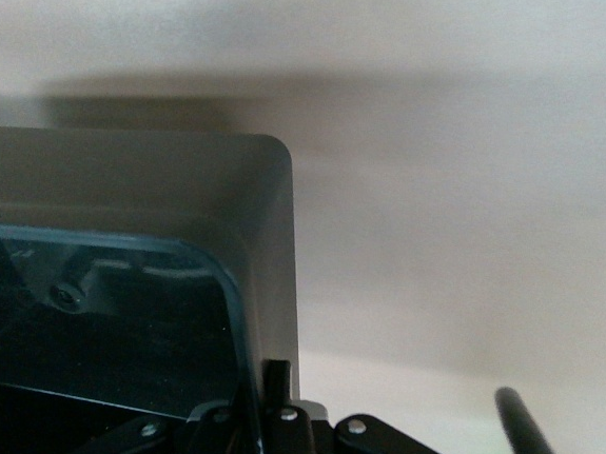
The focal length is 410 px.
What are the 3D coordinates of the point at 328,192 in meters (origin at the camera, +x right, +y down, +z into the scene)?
(0.019, -0.026, 0.311)

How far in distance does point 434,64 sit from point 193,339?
23.3cm

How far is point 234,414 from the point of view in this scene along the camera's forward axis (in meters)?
0.118

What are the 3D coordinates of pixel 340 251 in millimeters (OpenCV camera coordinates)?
(31, 20, 336)

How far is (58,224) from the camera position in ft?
0.337

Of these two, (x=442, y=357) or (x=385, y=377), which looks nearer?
(x=442, y=357)

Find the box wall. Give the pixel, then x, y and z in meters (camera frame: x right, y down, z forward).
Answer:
(163, 200), at (-0.040, -0.008, 0.116)

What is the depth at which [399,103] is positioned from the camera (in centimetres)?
26.7

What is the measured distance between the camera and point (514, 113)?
25.4 centimetres

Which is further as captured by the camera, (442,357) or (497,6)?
(442,357)

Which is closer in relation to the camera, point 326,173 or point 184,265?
point 184,265

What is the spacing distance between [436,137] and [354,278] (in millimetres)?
135

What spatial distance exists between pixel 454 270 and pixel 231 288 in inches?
10.04

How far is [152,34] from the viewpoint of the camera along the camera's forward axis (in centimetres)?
28.0

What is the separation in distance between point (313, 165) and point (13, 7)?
247mm

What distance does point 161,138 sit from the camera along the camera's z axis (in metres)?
0.177

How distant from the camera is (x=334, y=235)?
329mm

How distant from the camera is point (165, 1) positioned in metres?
0.267
